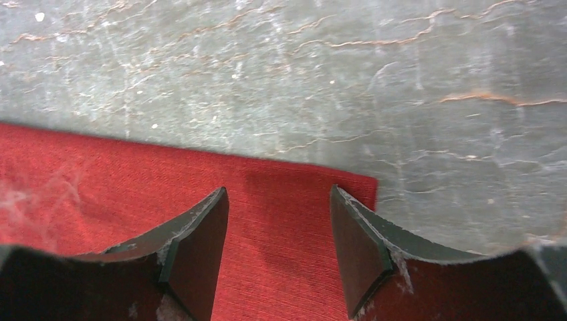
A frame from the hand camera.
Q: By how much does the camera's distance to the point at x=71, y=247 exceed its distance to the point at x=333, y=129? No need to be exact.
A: 6cm
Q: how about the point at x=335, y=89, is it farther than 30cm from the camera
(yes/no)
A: no
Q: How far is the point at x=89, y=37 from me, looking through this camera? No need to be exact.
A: 20cm
